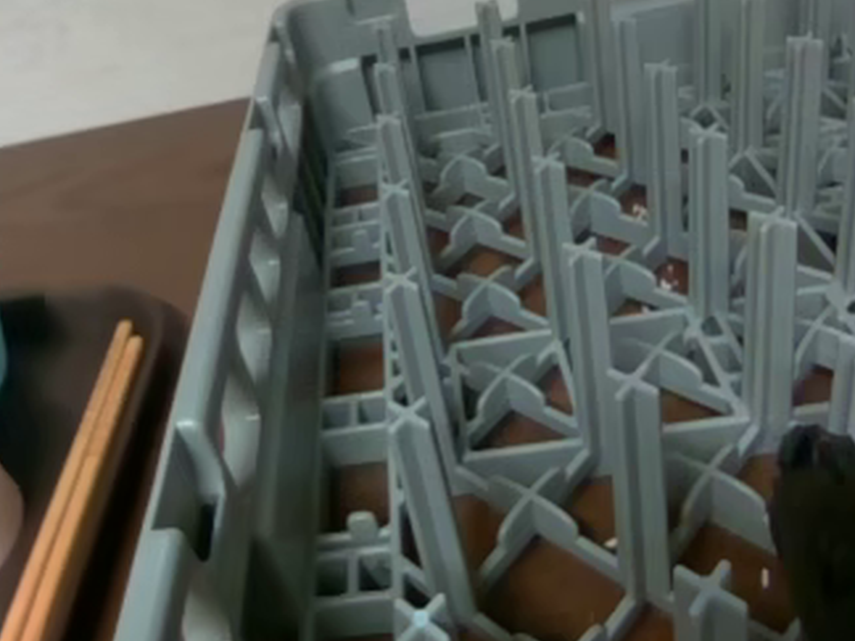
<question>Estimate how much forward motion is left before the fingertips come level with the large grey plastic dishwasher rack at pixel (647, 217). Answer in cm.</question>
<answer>Still 27 cm.</answer>
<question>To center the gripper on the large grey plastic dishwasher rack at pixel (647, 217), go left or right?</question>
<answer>For the large grey plastic dishwasher rack at pixel (647, 217), it's right.</answer>
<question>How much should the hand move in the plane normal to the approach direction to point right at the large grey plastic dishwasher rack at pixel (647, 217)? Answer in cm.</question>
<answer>The in-plane displacement from the gripper axis to the large grey plastic dishwasher rack at pixel (647, 217) amounts to 14 cm right and 10 cm down.</answer>
